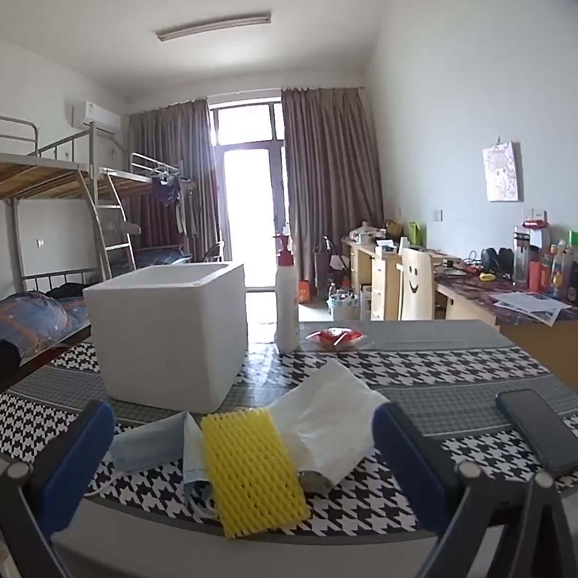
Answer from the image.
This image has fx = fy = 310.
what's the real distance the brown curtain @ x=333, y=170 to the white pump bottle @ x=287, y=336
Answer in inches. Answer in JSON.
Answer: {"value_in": 143.2}
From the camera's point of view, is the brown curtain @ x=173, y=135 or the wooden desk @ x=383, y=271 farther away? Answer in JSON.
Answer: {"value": "brown curtain"}
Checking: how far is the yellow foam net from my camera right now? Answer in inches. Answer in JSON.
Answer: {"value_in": 8.7}
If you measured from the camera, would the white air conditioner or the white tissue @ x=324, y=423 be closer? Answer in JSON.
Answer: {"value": "white tissue"}
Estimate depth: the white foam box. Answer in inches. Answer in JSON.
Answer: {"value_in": 13.6}
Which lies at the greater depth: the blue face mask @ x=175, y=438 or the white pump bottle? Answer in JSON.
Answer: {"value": "white pump bottle"}
